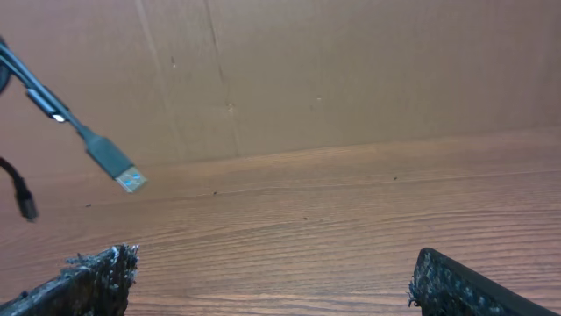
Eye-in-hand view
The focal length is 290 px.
What distance is point (x=219, y=155) from the camera at? Answer in a sentence. That's 67.6 centimeters.
Tell me the distance from the viewpoint to point (x=479, y=182). Tell me briefly. Depth: 43.2 centimeters.
What depth does the camera see point (x=543, y=117) at? Tell me briefly. Estimated at 56.7 centimeters.
Next: point (x=443, y=161) or point (x=82, y=57), which is closer to the camera? Tell me briefly. Point (x=443, y=161), it seems.
What distance separates point (x=369, y=53) from the camera? Tell me briefly. 55.3 centimeters.
